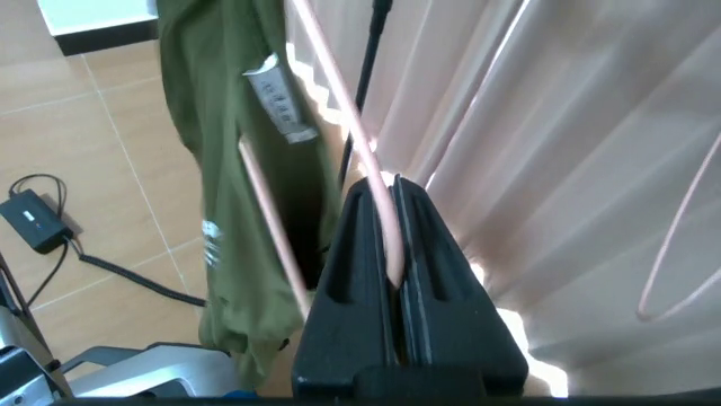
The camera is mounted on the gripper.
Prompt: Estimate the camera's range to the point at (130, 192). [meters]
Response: 1.177 meters, roughly.

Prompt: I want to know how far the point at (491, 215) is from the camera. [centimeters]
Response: Approximately 98.6 centimeters.

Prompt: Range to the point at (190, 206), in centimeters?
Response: 117.4 centimeters or so.

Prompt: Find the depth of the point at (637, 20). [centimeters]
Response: Depth: 52.6 centimeters.

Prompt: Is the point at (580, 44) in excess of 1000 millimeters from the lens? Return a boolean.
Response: False

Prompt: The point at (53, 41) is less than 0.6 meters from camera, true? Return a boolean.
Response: False

